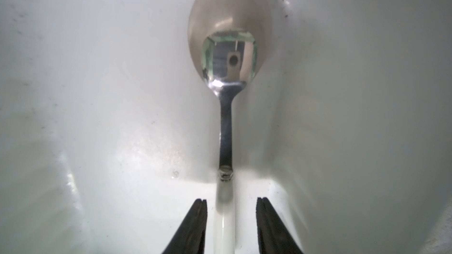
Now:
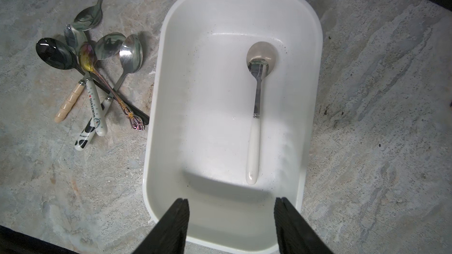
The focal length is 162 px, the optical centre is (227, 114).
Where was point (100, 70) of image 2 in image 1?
out of view
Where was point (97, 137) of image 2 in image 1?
out of view
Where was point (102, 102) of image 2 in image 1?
out of view
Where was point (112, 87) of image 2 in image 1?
out of view
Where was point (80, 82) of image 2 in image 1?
out of view
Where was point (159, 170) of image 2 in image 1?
out of view
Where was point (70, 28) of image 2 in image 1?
out of view
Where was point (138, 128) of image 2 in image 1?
out of view
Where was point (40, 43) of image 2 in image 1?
out of view
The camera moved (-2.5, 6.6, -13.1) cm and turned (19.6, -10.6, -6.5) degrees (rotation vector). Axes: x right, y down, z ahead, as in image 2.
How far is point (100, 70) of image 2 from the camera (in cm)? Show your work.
Match in image 1: out of view, so can't triangulate
Depth by eye ≈ 25.1 cm
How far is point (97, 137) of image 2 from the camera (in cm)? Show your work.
Match in image 1: out of view, so can't triangulate
Depth by eye ≈ 25.4 cm
